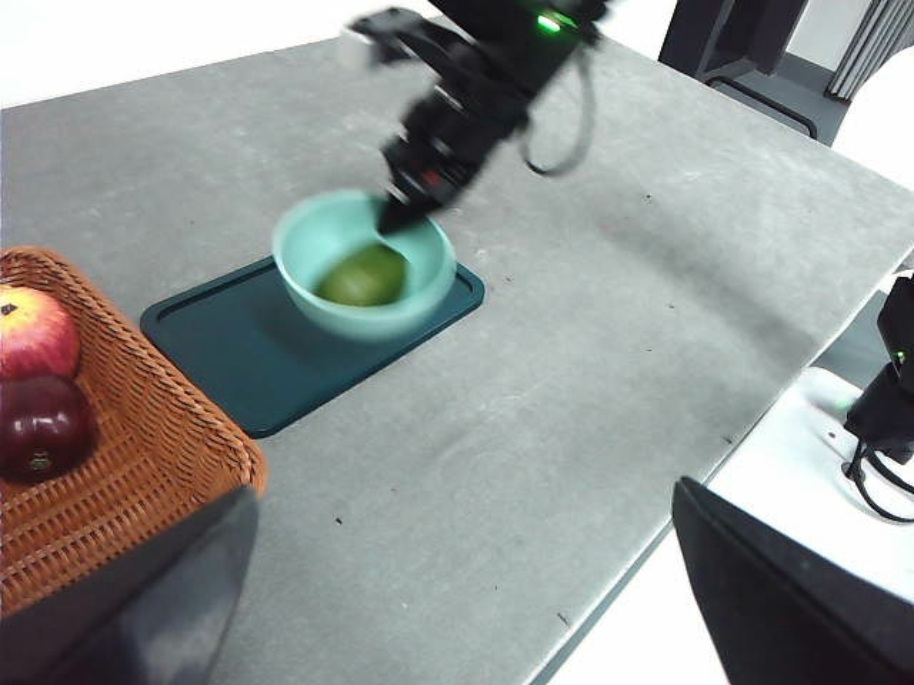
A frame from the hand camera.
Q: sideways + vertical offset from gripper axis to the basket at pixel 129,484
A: It's 219 mm to the left and 161 mm down.
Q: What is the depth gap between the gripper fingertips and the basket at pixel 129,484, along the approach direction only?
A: About 256 mm along the axis.
